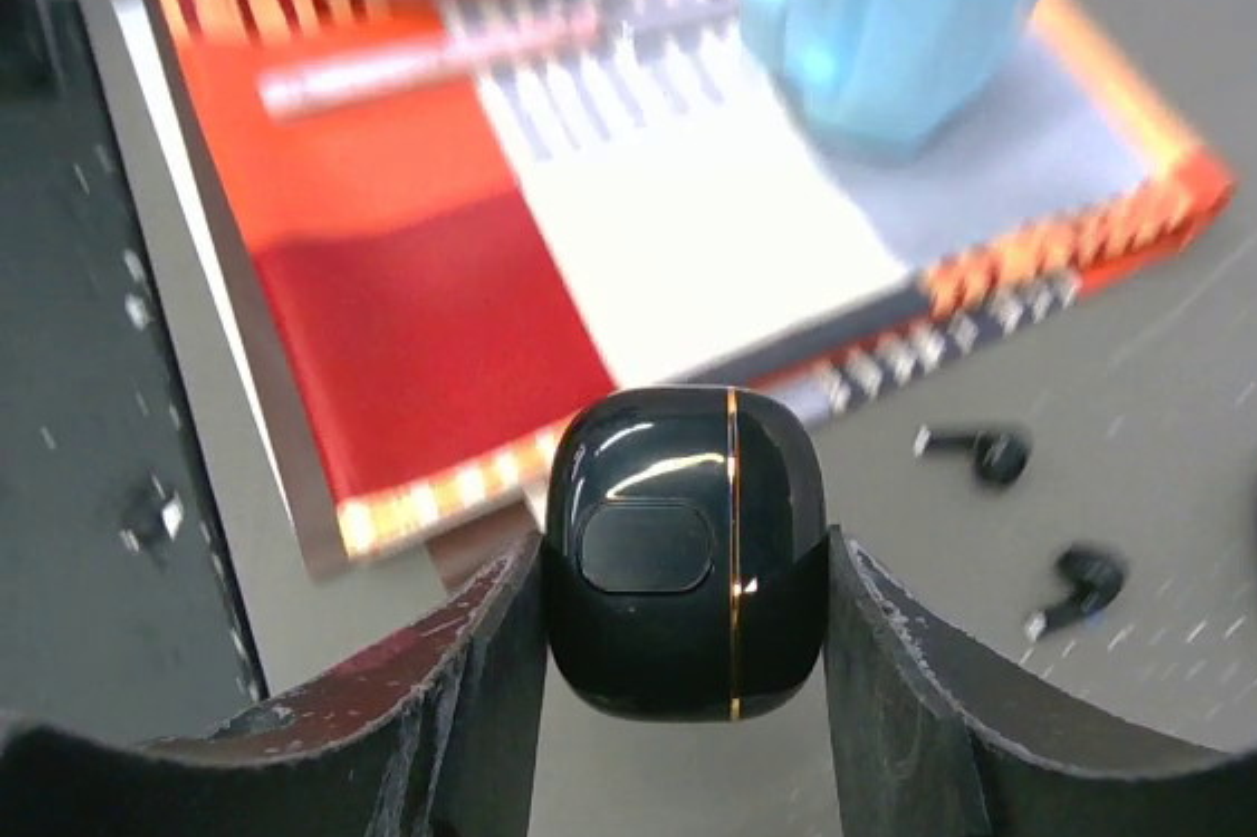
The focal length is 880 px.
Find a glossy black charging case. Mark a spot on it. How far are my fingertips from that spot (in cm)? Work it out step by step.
Where the fingertips would meet: pixel (692, 557), depth: about 14.9 cm
Glossy black charging case: pixel (670, 532), depth: about 13.2 cm
Forward = object depth - fingertip depth = 13.2 - 14.9 = -1.7 cm
Right of the fingertips: about -0.3 cm
Down from the fingertips: about -0.6 cm
Total distance = sqrt(forward^2 + right^2 + down^2) = sqrt((-1.7)^2 + (-0.3)^2 + (-0.6)^2) = 1.8 cm
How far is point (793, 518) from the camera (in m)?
0.14
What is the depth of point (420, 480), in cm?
23.5
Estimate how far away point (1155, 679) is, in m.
0.24
